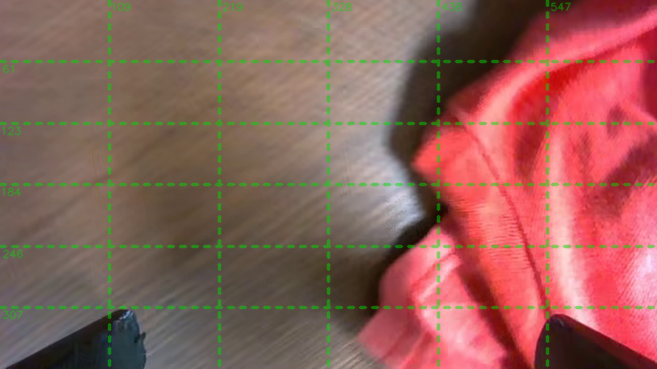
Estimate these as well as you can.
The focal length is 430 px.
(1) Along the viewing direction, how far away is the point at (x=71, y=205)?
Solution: Approximately 4.4 in.
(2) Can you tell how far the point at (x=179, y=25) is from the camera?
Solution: Approximately 4.3 in.
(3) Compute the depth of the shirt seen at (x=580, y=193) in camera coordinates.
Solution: Approximately 4.9 in.
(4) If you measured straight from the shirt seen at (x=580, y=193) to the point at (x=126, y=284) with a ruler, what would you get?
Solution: Approximately 5.2 in.
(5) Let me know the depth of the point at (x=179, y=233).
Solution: Approximately 4.6 in.
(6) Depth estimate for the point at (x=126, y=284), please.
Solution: Approximately 4.6 in.
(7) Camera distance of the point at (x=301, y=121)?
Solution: Approximately 4.6 in.
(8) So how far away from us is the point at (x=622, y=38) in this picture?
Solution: Approximately 4.4 in.
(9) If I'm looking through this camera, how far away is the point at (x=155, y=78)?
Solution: Approximately 4.3 in.
